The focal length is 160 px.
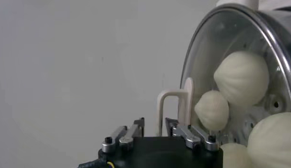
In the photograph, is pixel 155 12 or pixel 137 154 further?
pixel 155 12

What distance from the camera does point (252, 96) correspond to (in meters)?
0.201

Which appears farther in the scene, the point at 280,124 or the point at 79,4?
the point at 79,4

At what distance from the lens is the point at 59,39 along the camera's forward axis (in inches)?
21.72

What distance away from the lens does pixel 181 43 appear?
0.549 meters

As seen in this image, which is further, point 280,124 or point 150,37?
point 150,37

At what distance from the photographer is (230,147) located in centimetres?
23.1

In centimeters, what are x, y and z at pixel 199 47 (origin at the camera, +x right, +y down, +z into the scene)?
(9.6, -6.6, 27.7)

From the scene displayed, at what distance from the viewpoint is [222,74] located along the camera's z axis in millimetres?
217

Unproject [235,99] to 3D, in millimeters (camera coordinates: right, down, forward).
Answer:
(126, 21, 213)

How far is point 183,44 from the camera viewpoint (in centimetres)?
54.9

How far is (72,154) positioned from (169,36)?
1.792 ft

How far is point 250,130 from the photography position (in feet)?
0.717

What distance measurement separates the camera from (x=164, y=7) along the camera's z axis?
0.549m

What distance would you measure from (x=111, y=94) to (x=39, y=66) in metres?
0.278

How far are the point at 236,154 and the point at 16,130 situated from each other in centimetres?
69.6

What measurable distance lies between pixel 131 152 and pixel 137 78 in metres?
0.409

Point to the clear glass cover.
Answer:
(231, 39)

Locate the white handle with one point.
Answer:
(160,108)
